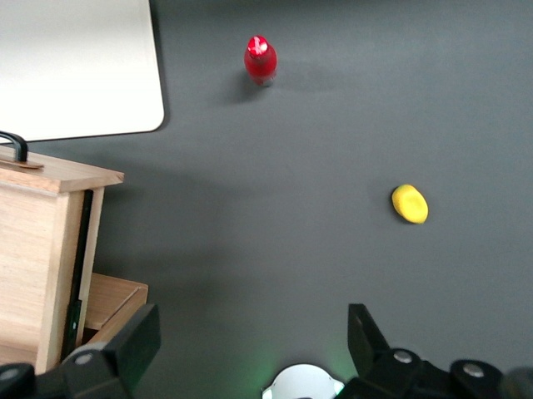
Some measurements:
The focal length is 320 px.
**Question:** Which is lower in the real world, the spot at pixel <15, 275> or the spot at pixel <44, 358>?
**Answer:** The spot at pixel <15, 275>.

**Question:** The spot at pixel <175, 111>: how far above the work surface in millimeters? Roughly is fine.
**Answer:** 0 millimeters.

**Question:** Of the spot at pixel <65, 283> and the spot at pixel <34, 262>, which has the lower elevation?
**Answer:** The spot at pixel <34, 262>.

